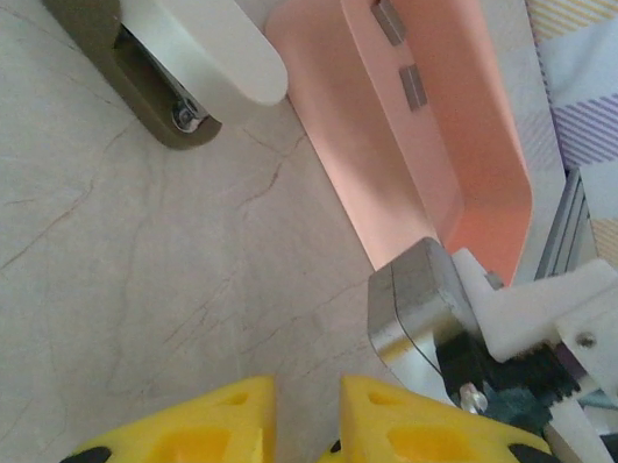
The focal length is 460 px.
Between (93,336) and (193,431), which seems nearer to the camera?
(193,431)

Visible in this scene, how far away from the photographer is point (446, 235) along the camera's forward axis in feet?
0.951

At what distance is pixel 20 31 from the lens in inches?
4.54

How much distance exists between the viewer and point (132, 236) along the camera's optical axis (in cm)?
13.4

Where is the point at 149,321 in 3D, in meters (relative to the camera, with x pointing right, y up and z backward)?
(-0.048, -0.027, -0.137)

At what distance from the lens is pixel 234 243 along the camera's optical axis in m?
0.164

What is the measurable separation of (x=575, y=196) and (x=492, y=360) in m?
0.581

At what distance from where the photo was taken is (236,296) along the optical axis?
16.2 cm

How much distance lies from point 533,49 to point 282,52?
43.0 cm

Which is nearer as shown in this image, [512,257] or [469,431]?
[469,431]

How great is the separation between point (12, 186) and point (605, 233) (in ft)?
2.422

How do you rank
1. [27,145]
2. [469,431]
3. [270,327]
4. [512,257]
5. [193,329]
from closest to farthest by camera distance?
[469,431] → [27,145] → [193,329] → [270,327] → [512,257]

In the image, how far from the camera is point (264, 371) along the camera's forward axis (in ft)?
0.557

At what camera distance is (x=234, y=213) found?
0.165 m

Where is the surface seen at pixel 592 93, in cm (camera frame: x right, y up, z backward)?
(35.5, 17.2, -56.7)

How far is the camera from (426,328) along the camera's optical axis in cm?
10.6

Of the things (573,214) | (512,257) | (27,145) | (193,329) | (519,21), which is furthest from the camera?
(573,214)

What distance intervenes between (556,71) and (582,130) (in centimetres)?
8.7

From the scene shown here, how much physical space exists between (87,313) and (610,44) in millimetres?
627

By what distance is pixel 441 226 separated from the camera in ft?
0.936

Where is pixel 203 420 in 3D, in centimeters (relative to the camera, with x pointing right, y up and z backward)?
(-1.6, -2.9, -7.0)

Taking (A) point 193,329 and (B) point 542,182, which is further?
(B) point 542,182

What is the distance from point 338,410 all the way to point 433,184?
0.149 meters
